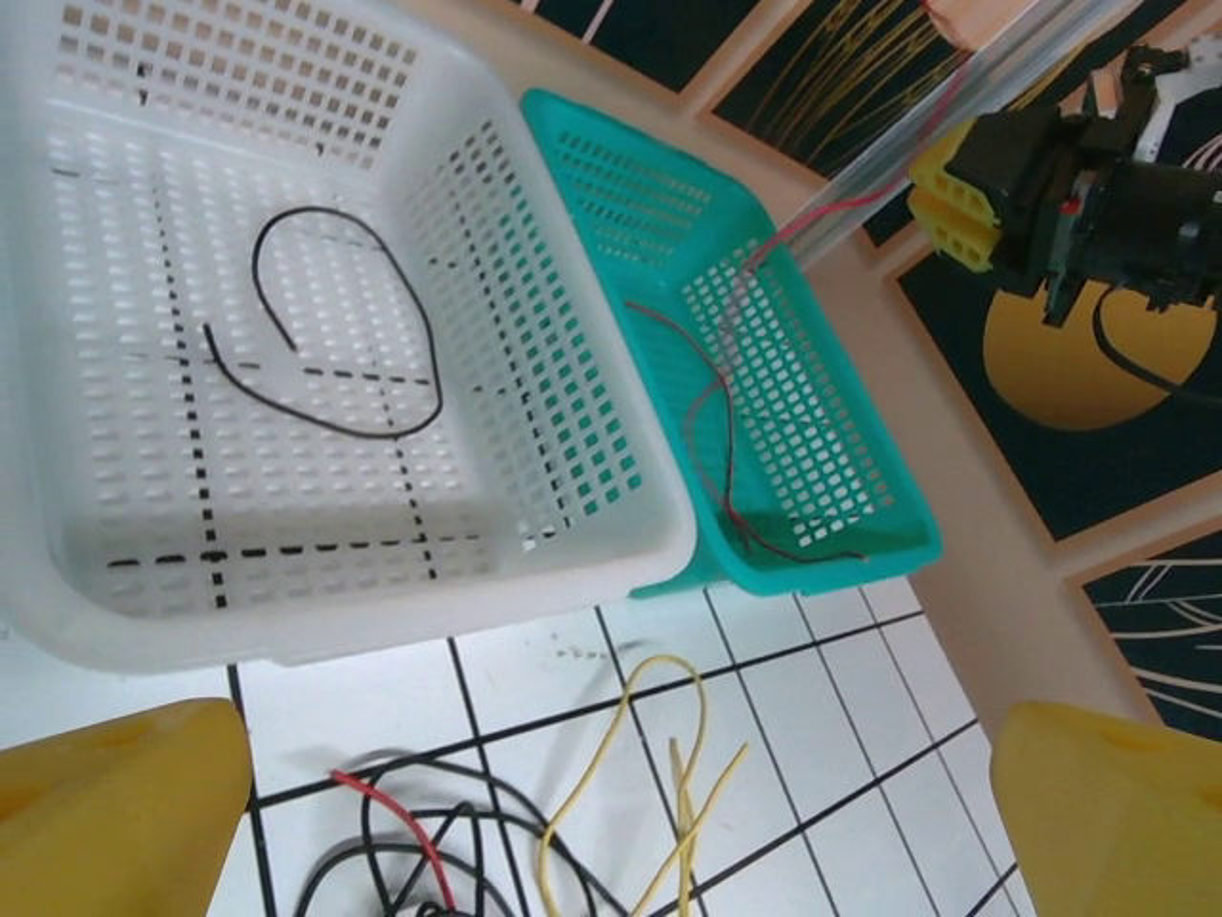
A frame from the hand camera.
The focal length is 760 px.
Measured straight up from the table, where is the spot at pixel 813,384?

0.078 m

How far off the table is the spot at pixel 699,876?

0.000 m

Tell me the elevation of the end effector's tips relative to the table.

0.237 m

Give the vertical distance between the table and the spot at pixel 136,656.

0.103 m

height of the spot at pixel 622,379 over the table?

0.104 m

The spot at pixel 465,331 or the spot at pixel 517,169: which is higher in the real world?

the spot at pixel 517,169

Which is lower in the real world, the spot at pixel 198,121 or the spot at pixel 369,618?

the spot at pixel 198,121

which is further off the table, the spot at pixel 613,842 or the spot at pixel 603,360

the spot at pixel 603,360

